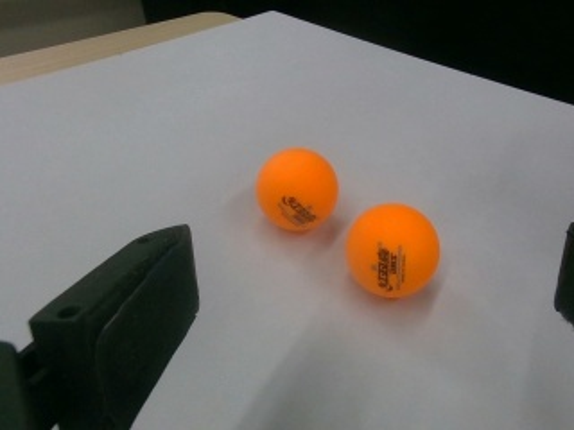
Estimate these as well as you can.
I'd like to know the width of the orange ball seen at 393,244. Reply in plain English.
From the image, the width of the orange ball seen at 393,244 is estimated at 3.7 cm.
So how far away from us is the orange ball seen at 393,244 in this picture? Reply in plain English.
The orange ball seen at 393,244 lies at roughly 15.0 cm from the camera.
